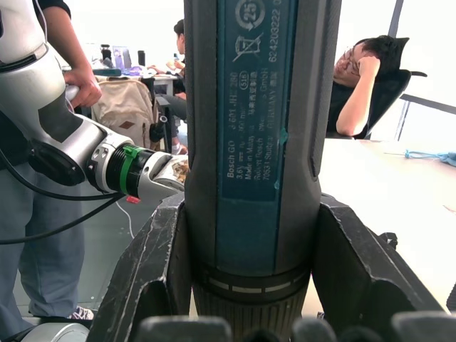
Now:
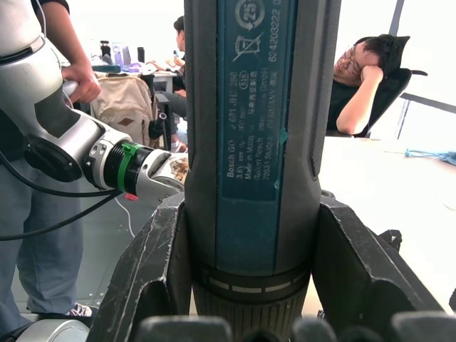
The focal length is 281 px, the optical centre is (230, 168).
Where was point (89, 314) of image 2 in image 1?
[91, 317]
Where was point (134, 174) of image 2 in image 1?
[136, 176]
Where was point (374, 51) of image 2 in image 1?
[373, 51]
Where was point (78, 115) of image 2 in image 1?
[81, 120]
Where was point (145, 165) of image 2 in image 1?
[147, 168]
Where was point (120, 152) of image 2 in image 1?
[122, 155]
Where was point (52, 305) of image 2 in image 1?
[54, 308]
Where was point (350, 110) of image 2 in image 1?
[349, 112]
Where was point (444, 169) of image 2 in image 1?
[444, 171]
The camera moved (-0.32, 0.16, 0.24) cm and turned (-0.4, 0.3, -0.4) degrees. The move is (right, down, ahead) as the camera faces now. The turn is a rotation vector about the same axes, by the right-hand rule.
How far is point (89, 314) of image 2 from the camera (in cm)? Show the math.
In image 1: (91, 317)
Lens distortion: small
With the camera's turn undone = (91, 317) rotated by (0.4, -0.3, 0.4) degrees = (89, 314)
Disparity in x = 89 - 89 = 0 px, too small to triangulate
Estimated depth: about 90.4 cm
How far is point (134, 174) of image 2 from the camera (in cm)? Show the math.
In image 1: (136, 176)
Lens distortion: small
With the camera's turn undone = (136, 176) rotated by (0.4, -0.3, 0.4) degrees = (134, 173)
Disparity in y = 173 - 174 = -1 px, too small to triangulate
Estimated depth: about 28.7 cm
